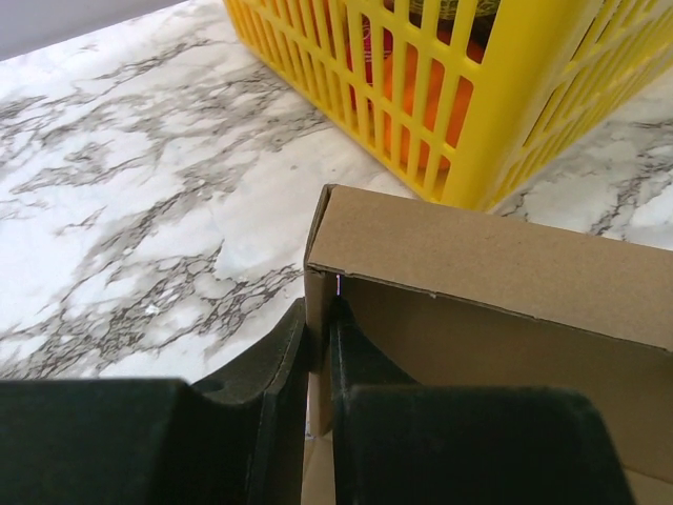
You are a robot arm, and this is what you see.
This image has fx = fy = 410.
In a horizontally flipped print of this photo, which half, left or right, should you tell a friend to check for the part of the yellow basket at pixel (564, 60)?

Left.

Is a rightward sweep from the image centre the one that risks meeting the yellow basket at pixel (564, 60)?

Yes.

